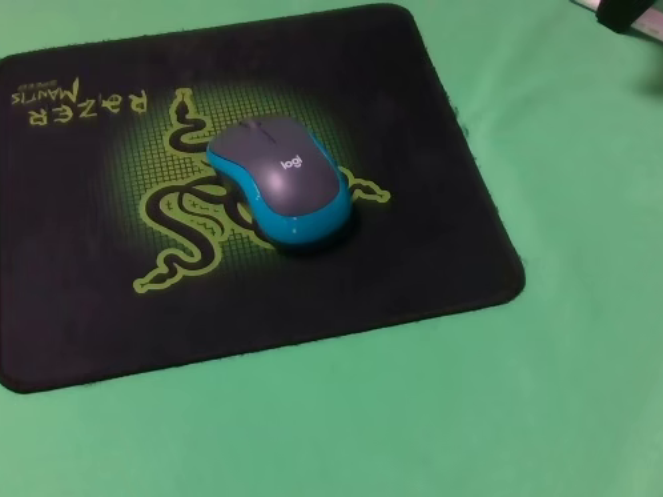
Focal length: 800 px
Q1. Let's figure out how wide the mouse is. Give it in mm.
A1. 51

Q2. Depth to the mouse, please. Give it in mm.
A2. 416

